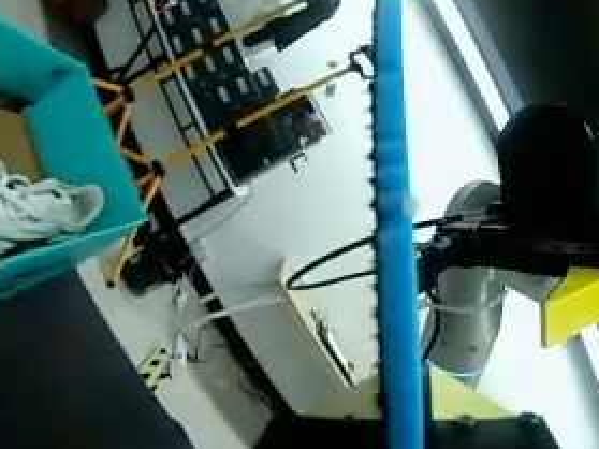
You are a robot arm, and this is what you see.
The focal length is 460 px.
**Tell me the distance from the camera to the insole at pixel (398, 351).
A. 0.04 m
B. 0.07 m**
B

**Which lies at a shorter distance from the camera: the spot at (138, 170) or the spot at (355, 336)?
A. the spot at (355, 336)
B. the spot at (138, 170)**
B

**1 m — is the spot at (316, 18) closer than that to the camera?
A. No
B. Yes**
A

**Guess how far the spot at (576, 35) is from the lens.
A. 1.59 m
B. 2.66 m
C. 0.95 m**
B

**whats closer to the camera the spot at (290, 351) or the spot at (299, 303)
A. the spot at (299, 303)
B. the spot at (290, 351)**
A

**What's the depth of the spot at (454, 1) in this frame?
A. 13.32 m
B. 2.64 m
C. 4.53 m
D. 7.76 m**
B

**Find the distance between the insole at pixel (398, 351) and the spot at (299, 303).
A. 0.91 m
B. 2.82 m
C. 1.60 m**
B

